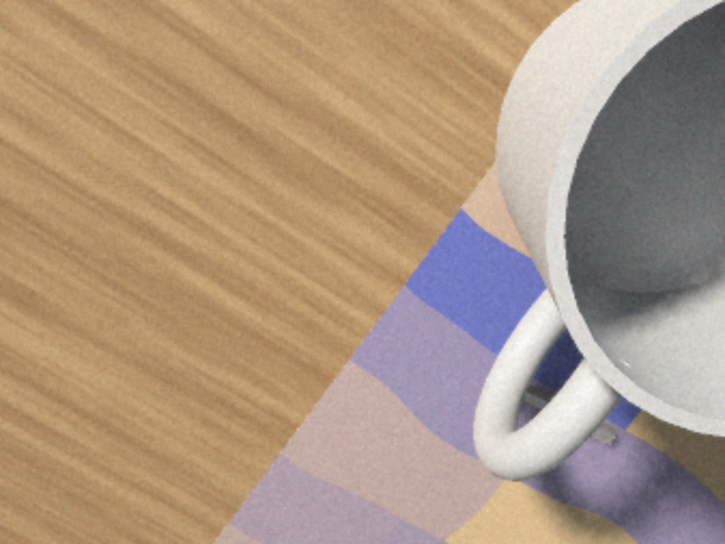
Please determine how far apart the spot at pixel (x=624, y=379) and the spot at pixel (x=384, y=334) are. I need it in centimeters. 9.0 cm
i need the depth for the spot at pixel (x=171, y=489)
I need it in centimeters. 24.1 cm
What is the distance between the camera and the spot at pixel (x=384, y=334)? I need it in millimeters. 224 mm
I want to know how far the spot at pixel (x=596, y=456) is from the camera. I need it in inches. 9.2 in
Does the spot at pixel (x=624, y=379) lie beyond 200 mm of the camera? nope
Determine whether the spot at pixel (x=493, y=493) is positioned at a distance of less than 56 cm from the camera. yep
